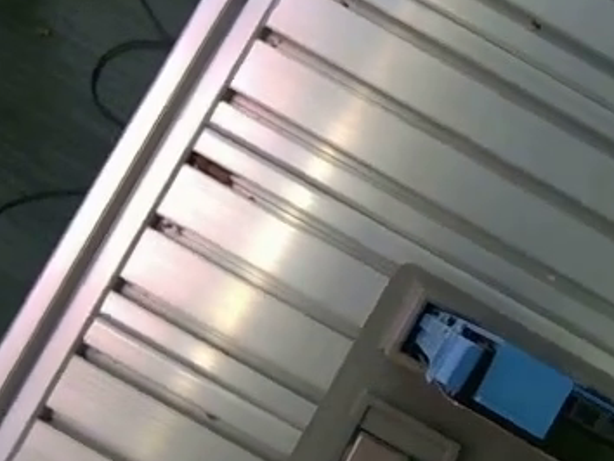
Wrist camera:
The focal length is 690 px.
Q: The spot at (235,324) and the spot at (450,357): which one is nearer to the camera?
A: the spot at (450,357)
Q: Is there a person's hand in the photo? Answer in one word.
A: No
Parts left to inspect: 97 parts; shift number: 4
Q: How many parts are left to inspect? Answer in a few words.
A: 97 parts
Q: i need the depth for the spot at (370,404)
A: 35.6 cm
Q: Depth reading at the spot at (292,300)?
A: 38.1 cm
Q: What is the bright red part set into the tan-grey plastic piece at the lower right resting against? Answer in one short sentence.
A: The part set into the plastic piece is blue, not red, and it sits in a recess there.
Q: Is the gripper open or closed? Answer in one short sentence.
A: I can't tell, because no gripper fingers can be clearly seen in the photo.
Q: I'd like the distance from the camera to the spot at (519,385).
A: 21.3 cm
